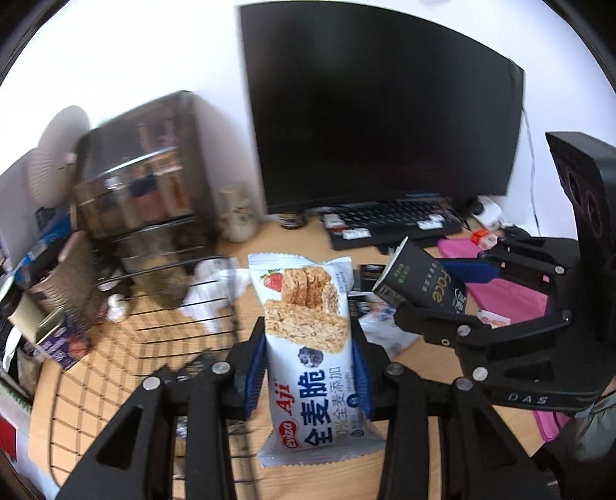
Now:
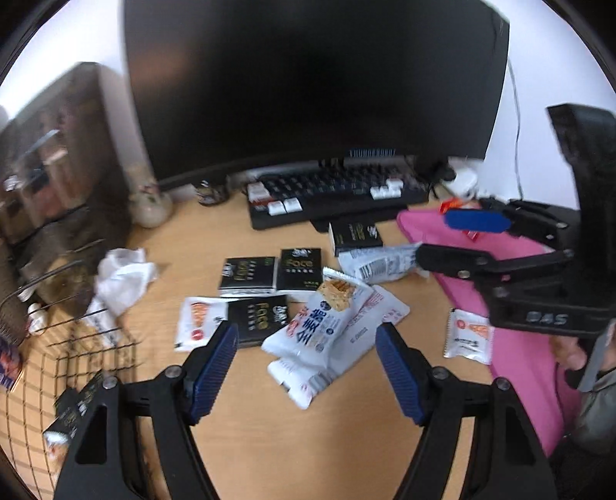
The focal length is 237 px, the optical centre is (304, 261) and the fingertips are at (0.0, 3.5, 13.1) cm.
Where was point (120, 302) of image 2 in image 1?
[221, 297]
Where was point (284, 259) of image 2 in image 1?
[362, 271]
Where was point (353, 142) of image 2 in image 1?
[404, 186]
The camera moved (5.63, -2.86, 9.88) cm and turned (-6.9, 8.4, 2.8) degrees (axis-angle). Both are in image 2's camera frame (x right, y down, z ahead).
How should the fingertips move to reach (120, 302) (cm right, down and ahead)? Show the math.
Match in image 1: (221, 297)
Lens distortion: too large to triangulate
Estimated depth ≈ 22.5 cm
Right of the camera ≈ -23.0 cm
Down from the camera ≈ 5.1 cm
Offset = (right, down, depth) − fingertips = (-23.0, 5.1, 22.5) − (0.0, 3.5, 13.1) = (-23.0, 1.6, 9.4) cm
Would closing now pinch that exact spot? no
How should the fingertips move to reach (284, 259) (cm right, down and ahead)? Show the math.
Match in image 1: (362, 271)
Lens distortion: small
Without the rotation = (362, 271) rotated by (6.9, -8.4, -2.8) degrees = (326, 241)
Disparity in x = 326 − 284 = 42 px
Pixels from centre = 326 − 304 = 22 px
Depth = (focal length × move right − pixels from centre × move ahead) / disparity = (237 × 5.63 − 22 × 9.88) / 42 = (1334.31 − 217.36) / 42 = 1116.95 / 42 = 26.6 cm
Right of the camera = (x − centre x) × depth / focal length = (284 − 304) × 26.6 / 237 = -2.2 cm
Down from the camera = (y − centre y) × depth / focal length = (259 − 261) × 26.6 / 237 = -0.2 cm
Offset = (right, down, depth) − fingertips = (-2.2, -0.2, 26.6) − (0.0, 3.5, 13.1) = (-2.2, -3.7, 13.5) cm
Would closing now pinch that exact spot? no
